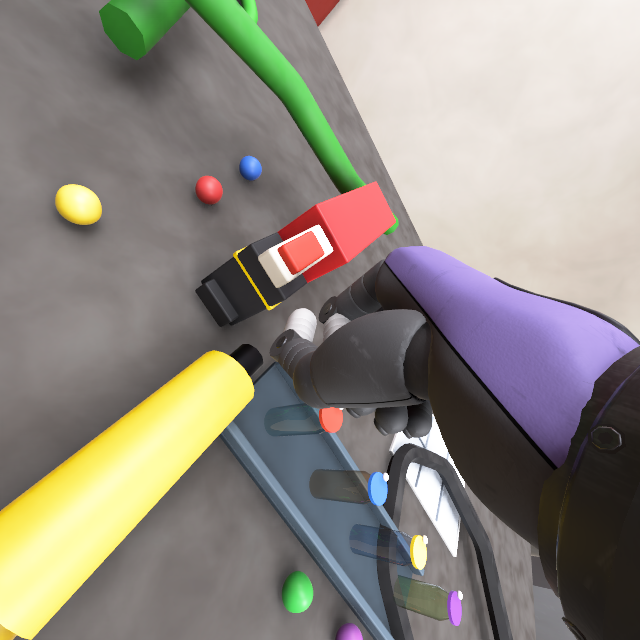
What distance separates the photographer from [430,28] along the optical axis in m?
1.854

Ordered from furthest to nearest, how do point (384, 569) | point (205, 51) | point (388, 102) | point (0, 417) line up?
point (388, 102), point (205, 51), point (384, 569), point (0, 417)

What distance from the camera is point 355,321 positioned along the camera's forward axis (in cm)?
9.7

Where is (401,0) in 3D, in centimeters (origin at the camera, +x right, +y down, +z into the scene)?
(50.0, -196.2, 185.5)

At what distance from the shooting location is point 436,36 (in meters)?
1.858

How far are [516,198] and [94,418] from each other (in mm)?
2536

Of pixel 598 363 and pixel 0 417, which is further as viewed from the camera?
pixel 0 417

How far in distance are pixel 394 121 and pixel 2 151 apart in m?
2.484

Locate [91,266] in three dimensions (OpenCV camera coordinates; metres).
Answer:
(-0.163, -0.038, 0.216)

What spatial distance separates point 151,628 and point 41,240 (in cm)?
25.4

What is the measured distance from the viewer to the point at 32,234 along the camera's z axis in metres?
0.196

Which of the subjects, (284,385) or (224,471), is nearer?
(224,471)

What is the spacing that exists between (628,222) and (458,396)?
2655 millimetres

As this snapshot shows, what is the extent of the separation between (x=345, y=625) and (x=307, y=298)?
327 millimetres

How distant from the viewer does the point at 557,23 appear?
1616 millimetres

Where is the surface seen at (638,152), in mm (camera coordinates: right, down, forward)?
(1791, -942, 1699)

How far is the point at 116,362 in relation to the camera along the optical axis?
21.0 cm

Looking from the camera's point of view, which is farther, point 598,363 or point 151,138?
point 151,138

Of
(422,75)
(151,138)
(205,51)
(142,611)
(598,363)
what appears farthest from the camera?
(422,75)

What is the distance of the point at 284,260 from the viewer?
0.573 ft

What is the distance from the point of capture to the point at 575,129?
1770mm

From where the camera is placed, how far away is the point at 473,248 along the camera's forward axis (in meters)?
2.321

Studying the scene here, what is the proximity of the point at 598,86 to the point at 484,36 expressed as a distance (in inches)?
27.06
